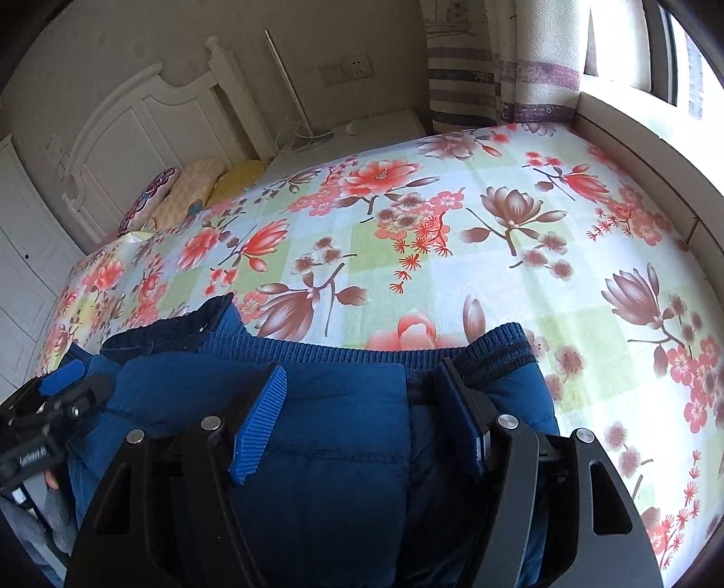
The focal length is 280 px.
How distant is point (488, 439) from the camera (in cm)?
6.7

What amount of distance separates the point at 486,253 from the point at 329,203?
0.161m

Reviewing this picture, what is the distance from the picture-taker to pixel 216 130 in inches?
32.39

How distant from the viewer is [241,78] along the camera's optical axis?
67.9 centimetres

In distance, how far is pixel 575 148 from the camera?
214mm

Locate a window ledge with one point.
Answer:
(634, 135)

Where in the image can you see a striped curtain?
(497, 68)

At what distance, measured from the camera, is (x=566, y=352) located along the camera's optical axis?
4.62 inches

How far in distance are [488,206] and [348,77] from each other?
874 millimetres

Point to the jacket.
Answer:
[340, 474]

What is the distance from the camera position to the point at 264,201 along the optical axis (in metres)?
0.317

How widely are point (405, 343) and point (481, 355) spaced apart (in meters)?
0.047

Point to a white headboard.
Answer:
(135,135)

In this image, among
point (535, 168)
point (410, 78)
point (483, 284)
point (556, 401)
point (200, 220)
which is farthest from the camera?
point (410, 78)

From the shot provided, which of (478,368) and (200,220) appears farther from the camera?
(200,220)

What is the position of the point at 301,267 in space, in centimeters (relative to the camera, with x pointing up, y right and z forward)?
(2.4, -4.9, 21.6)

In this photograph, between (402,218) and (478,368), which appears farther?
(402,218)

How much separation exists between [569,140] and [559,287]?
0.233 meters

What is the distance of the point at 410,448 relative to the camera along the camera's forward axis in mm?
101

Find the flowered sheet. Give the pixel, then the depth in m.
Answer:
[452,249], 0.183 m

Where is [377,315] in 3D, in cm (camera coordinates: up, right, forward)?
(-1.0, 0.8, 16.9)

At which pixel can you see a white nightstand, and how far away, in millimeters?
(375, 129), 746 millimeters

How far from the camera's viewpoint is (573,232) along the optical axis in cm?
15.9
